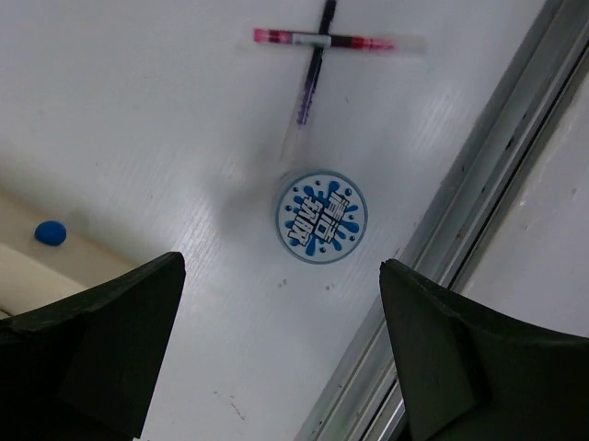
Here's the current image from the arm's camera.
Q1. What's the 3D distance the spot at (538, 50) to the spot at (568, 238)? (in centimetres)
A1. 17.0 centimetres

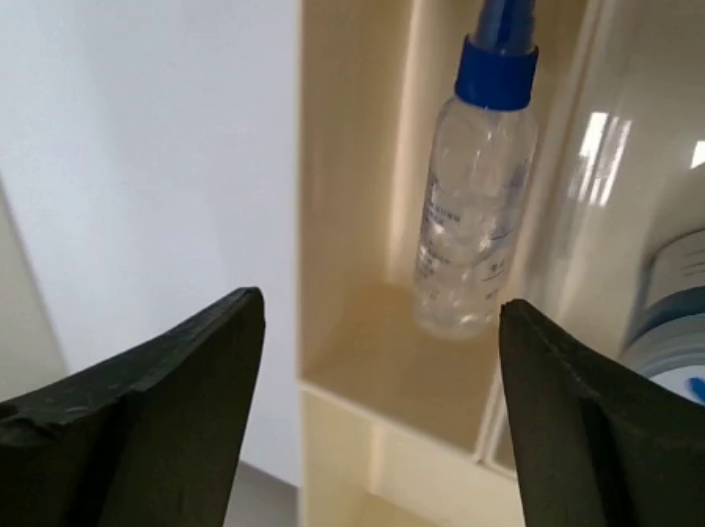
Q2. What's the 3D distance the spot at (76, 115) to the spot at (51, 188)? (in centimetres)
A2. 6.8 centimetres

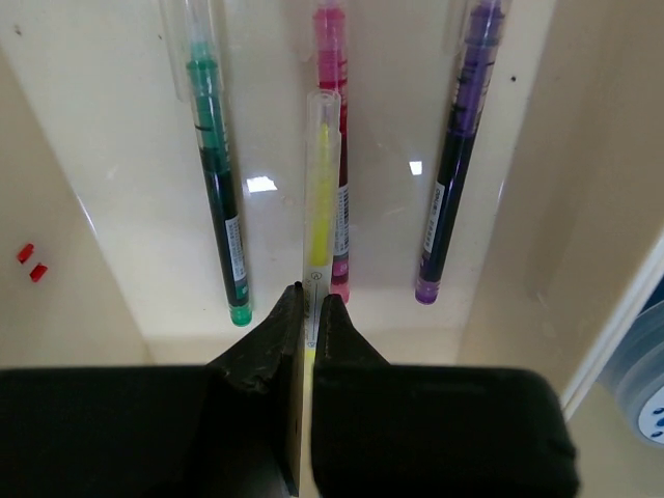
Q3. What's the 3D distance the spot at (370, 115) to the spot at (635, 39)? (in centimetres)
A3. 7.0 centimetres

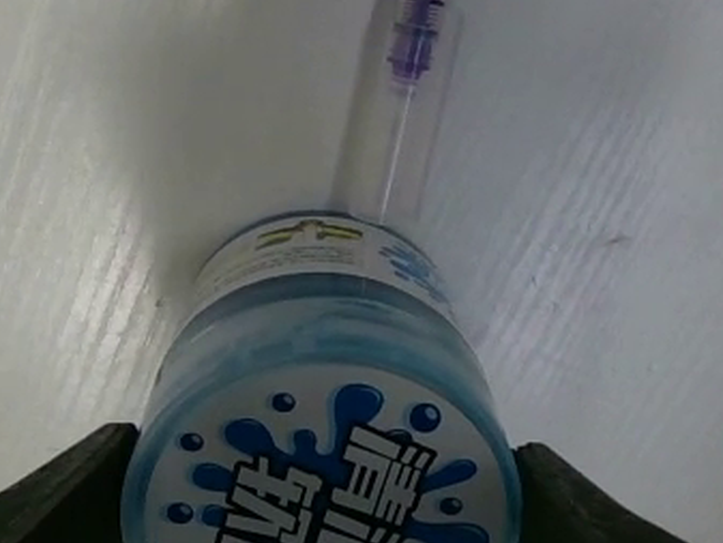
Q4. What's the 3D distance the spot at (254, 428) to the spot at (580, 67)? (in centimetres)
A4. 10.5 centimetres

